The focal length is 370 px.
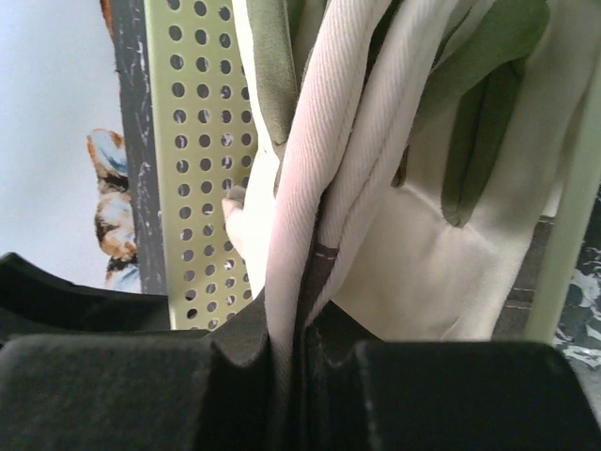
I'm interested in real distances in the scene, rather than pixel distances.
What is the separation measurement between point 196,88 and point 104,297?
5.65 inches

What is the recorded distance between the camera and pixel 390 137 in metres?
0.084

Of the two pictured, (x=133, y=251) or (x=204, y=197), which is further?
(x=133, y=251)

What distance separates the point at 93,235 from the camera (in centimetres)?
54.9

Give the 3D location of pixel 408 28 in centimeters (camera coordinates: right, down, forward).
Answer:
(2.2, -4.2, 7.6)

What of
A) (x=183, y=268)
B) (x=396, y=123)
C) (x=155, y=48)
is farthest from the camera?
(x=183, y=268)

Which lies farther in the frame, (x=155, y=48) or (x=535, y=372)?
(x=155, y=48)

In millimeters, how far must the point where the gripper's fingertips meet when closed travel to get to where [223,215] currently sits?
112

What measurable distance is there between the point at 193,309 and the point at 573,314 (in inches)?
8.44

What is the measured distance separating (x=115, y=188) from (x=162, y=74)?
408 mm

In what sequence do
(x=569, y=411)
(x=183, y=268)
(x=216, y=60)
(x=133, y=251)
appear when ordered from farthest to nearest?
1. (x=133, y=251)
2. (x=183, y=268)
3. (x=216, y=60)
4. (x=569, y=411)

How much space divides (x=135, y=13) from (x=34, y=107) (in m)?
0.189

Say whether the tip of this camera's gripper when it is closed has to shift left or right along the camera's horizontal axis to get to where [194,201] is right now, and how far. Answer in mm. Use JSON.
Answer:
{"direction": "left", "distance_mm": 65}

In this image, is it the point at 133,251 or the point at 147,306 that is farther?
the point at 133,251

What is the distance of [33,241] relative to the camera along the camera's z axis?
1.626 feet

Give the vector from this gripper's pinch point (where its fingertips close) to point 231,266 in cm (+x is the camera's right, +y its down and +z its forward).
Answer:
(-4.7, 0.7, 11.4)

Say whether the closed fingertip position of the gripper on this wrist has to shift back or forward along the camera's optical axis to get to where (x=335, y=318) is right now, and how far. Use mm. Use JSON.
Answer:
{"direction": "back", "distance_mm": 56}

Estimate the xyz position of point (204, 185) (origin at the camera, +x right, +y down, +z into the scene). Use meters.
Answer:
(-0.061, -0.028, 0.234)

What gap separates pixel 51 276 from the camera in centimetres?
23.1

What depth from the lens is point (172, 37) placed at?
20.0 centimetres

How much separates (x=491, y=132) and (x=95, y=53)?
0.531 metres

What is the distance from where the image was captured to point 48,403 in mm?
30

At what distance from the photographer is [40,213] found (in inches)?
19.42

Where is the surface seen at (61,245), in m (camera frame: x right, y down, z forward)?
(-0.343, 0.023, 0.522)

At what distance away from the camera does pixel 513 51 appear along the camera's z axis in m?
0.119

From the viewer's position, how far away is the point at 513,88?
0.442 feet
